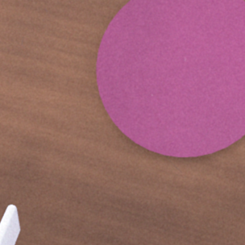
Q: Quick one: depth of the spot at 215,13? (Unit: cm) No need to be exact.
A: 21
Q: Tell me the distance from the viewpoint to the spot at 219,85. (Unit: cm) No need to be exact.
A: 21
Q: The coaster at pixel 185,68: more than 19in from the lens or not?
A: no
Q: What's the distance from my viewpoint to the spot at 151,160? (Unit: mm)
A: 220
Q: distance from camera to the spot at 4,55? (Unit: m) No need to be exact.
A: 0.24
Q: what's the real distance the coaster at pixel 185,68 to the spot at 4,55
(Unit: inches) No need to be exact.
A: 4
